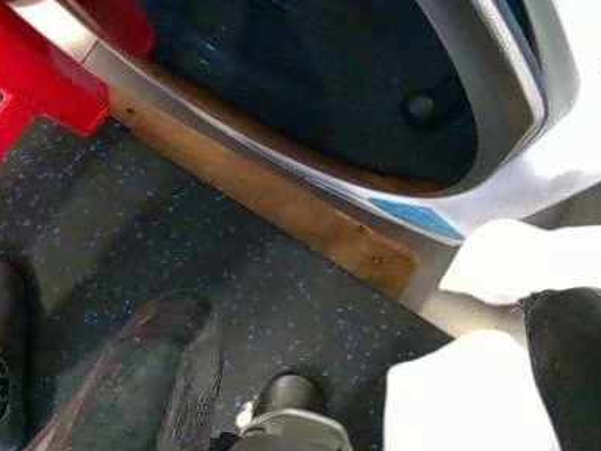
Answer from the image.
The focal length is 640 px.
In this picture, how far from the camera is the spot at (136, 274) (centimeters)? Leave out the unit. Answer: 64.2
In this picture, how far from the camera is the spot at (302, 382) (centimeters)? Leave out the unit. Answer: 61.1
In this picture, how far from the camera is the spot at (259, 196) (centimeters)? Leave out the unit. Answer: 69.6
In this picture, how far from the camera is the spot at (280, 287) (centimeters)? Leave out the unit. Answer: 63.9
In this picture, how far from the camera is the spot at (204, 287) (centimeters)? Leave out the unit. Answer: 63.8
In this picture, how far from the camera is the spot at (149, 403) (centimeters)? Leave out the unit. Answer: 6.4
